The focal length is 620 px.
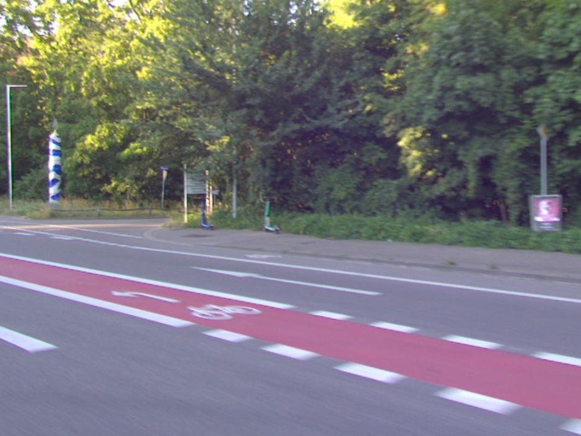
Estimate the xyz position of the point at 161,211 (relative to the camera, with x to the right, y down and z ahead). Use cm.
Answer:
(-777, -43, 3919)

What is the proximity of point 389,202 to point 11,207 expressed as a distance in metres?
29.7

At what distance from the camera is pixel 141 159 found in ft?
135

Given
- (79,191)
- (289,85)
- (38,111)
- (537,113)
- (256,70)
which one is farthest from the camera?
(38,111)

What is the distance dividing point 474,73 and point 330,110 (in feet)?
17.7

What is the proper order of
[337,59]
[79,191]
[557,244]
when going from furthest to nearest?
[79,191]
[337,59]
[557,244]

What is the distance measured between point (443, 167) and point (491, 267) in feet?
21.4

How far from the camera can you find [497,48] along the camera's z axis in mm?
16571

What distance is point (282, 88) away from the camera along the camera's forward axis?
20.2 metres

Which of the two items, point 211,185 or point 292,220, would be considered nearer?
point 292,220

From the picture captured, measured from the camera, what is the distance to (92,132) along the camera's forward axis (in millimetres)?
42397

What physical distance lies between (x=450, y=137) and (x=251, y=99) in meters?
7.03

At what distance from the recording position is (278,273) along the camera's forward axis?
1213 centimetres

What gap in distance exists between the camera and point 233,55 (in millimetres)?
21071

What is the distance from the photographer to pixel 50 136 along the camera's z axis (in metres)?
48.2

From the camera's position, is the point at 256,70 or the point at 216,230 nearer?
the point at 256,70

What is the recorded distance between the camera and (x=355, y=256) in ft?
49.0

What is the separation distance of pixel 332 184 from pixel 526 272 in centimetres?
1046

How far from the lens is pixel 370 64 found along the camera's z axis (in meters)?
21.6

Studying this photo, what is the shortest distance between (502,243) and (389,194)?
7.03 meters

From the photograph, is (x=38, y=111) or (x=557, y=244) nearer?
(x=557, y=244)

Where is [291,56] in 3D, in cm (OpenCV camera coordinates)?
(7, -574, 2247)

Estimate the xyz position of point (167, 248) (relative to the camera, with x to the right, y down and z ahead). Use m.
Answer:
(-3.48, 0.84, 18.51)
